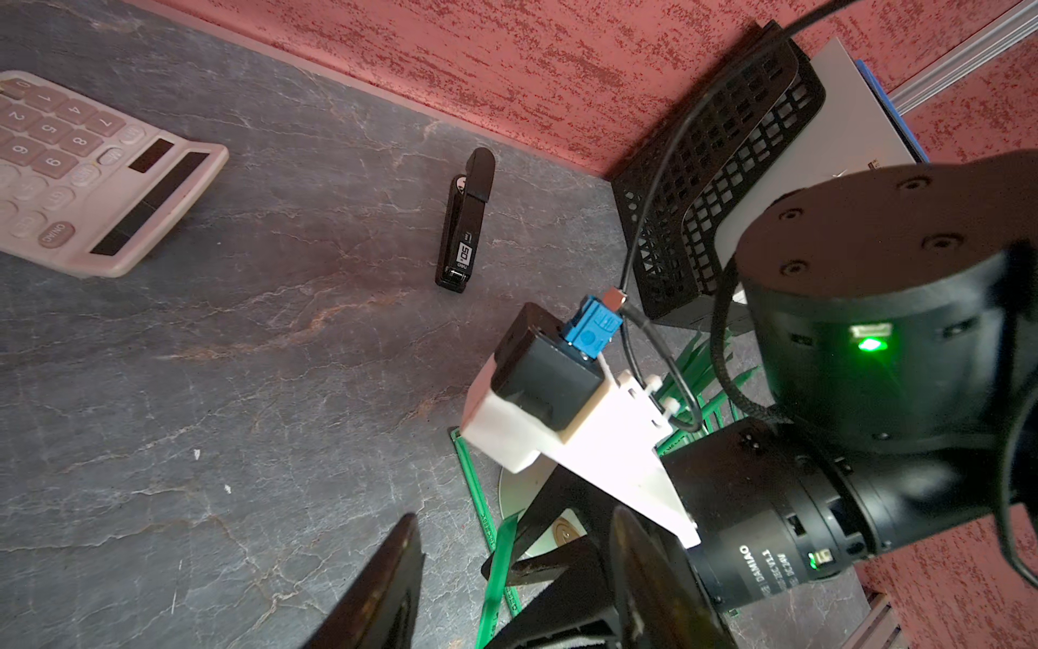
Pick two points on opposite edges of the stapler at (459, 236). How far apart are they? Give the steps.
Actual span ≈ 15.2 cm
Endpoints: (447, 289), (480, 147)
Span in the image = √((480 − 447)² + (289 − 147)²) = 146 px
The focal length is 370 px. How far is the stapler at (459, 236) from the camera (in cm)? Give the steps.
Distance from the camera = focal length × actual span ÷ span in the image = 370 × 15.2 ÷ 146 = 38.5 cm
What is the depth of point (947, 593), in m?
0.573
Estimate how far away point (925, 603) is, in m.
0.592
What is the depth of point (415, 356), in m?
0.341
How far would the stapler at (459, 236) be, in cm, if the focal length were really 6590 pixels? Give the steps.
Distance from the camera = focal length × actual span ÷ span in the image = 6590 × 15.2 ÷ 146 = 686.1 cm
